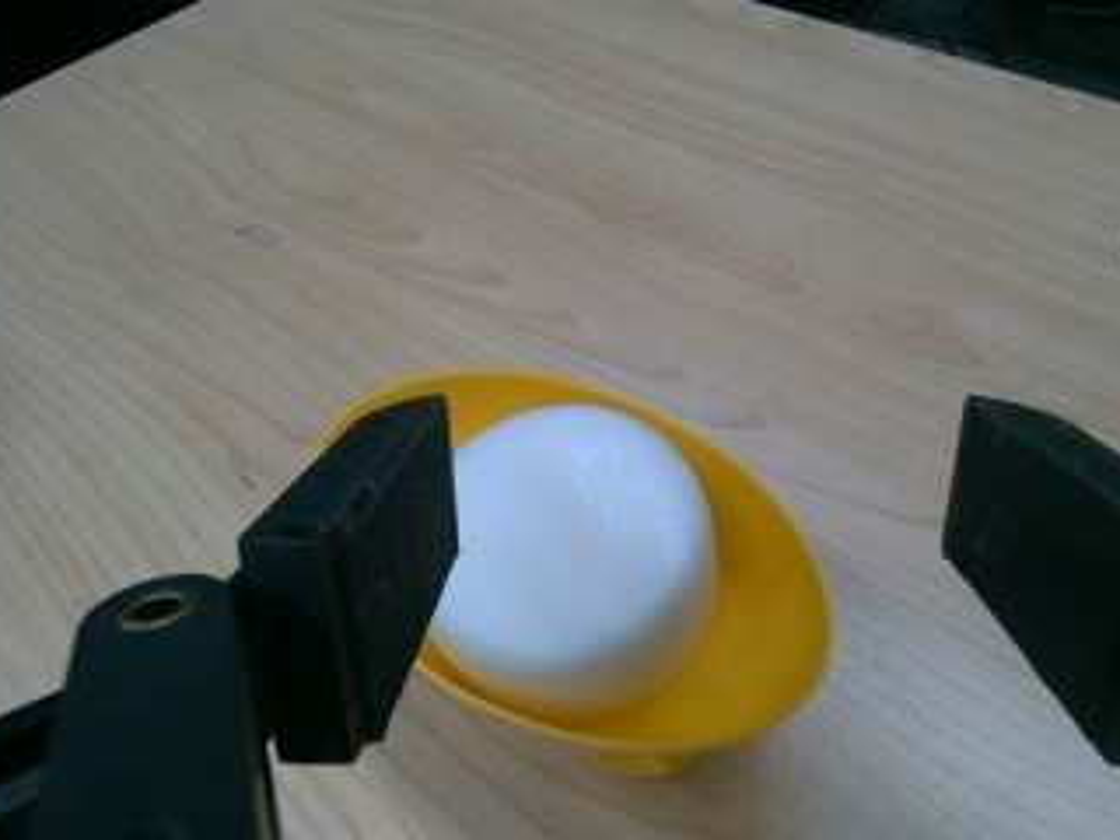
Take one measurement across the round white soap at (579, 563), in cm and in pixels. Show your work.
Real span ≈ 6.5 cm
Edges: (558, 713), (601, 408)
Span in pixels = √((601 - 558)² + (713 - 408)²) = 308 px
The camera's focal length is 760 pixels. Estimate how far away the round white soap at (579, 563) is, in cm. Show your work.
Depth = focal length × real span / span in pixels = 760 × 6.5 / 308 = 16.0 cm
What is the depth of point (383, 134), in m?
0.37
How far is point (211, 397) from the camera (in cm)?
27.3
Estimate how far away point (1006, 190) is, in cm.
30.4
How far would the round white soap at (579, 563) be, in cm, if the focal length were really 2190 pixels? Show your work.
Depth = focal length × real span / span in pixels = 2190 × 6.5 / 308 = 46.2 cm
